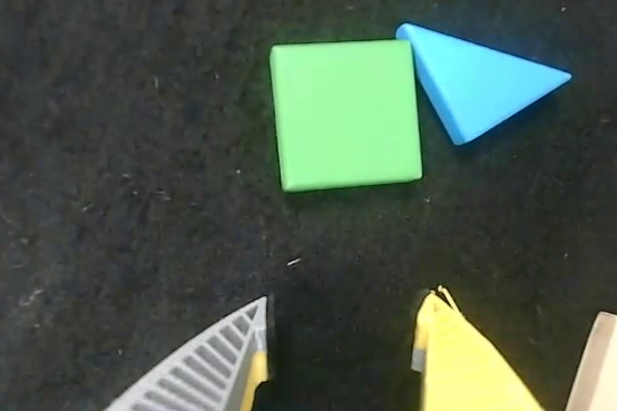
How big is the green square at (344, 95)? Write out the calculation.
Real size ≈ 3.6 cm
Opposite edges: (340, 43), (352, 185)
Apparent size = √((352 − 340)² + (185 − 43)²) = 143 px
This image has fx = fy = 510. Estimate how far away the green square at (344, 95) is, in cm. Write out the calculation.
Distance from the camera = focal length × real size ÷ apparent size = 510 × 3.6 ÷ 143 = 12.8 cm
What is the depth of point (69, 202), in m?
0.131
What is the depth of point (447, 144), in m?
0.143
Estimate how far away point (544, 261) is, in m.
0.147
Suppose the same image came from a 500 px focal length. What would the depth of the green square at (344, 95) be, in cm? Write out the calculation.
Distance from the camera = focal length × real size ÷ apparent size = 500 × 3.6 ÷ 143 = 12.6 cm
